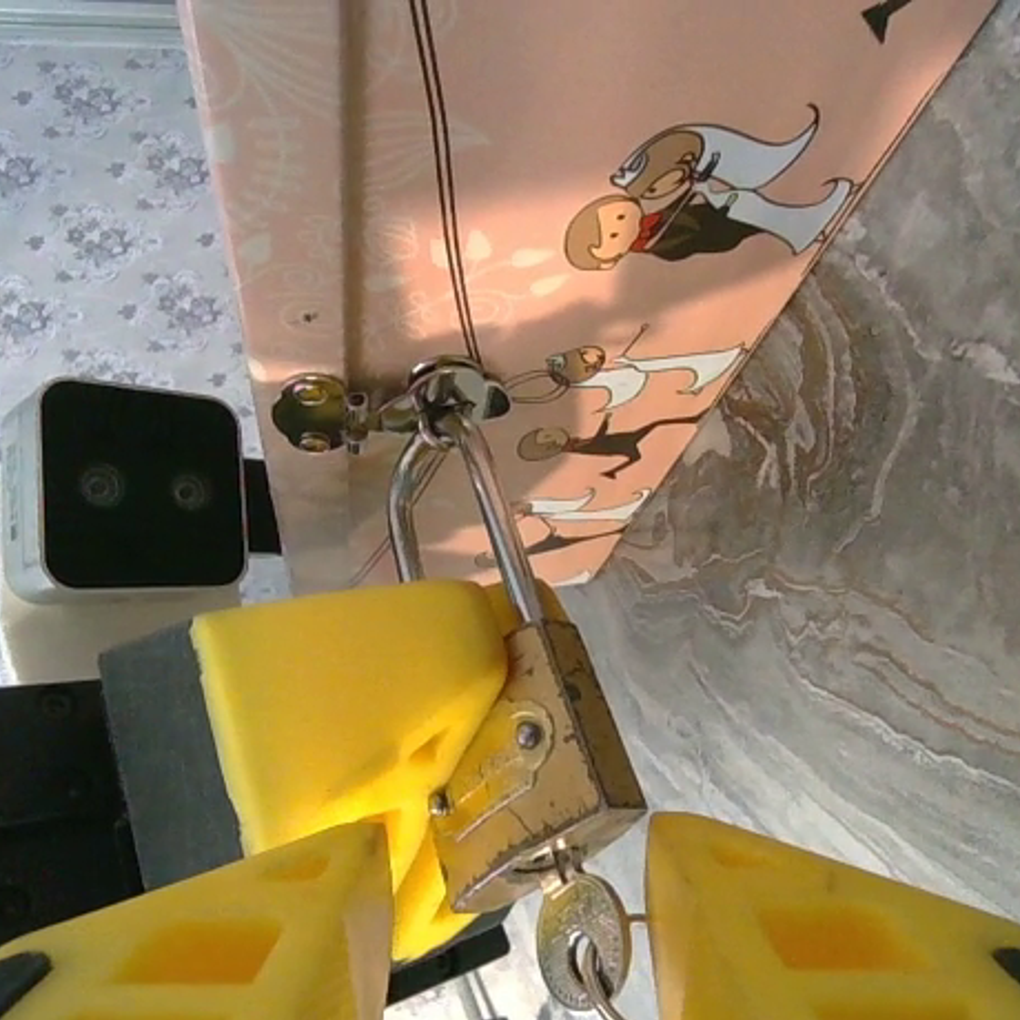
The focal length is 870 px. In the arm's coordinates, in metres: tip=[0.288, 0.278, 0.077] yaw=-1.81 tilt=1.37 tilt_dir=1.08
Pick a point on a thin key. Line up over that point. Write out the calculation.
Thin key: at (584, 908)
Going straight down, the gripper lands at: (997, 796)
Error right in the image ≈ 0.001 m
Error up in the image ≈ -0.007 m
Image right, in the arm's axes = (cos(yaw), sin(yaw)) = (cos(-1.81), sin(-1.81)) = (-0.237, -0.972)
Image up, in the arm's axes = (-sin(yaw), cos(yaw)) = (0.972, -0.237)
Move = error right * image right + error up * image up = 0.001 * (-0.237, -0.972) + (-0.007) * (0.972, -0.237) = (-0.007, 0.001) m
New position = tip + move = (0.288, 0.278) + (-0.007, 0.001) = (0.281, 0.279) m
Distance to move = sqrt((-0.007)^2 + 0.001^2) = 0.007 m
Lined up to begin with (within 0.02 m)? 0.007 < 0.02, so yes
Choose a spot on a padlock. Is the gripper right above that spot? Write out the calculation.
Padlock: at (539, 792)
Going straight down, the gripper lands at: (997, 796)
Error right in the image ≈ -0.006 m
Error up in the image ≈ 0.004 m
Image right, in the arm's axes = (cos(yaw), sin(yaw)) = (cos(-1.81), sin(-1.81)) = (-0.237, -0.972)
Image up, in the arm's axes = (-sin(yaw), cos(yaw)) = (0.972, -0.237)
Move = error right * image right + error up * image up = -0.006 * (-0.237, -0.972) + 0.004 * (0.972, -0.237) = (0.005, 0.005) m
New position = tip + move = (0.288, 0.278) + (0.005, 0.005) = (0.293, 0.283) m
Distance to move = sqrt(0.005^2 + 0.005^2) = 0.007 m
Lined up (within 0.02 m)? 0.007 < 0.02, so yes
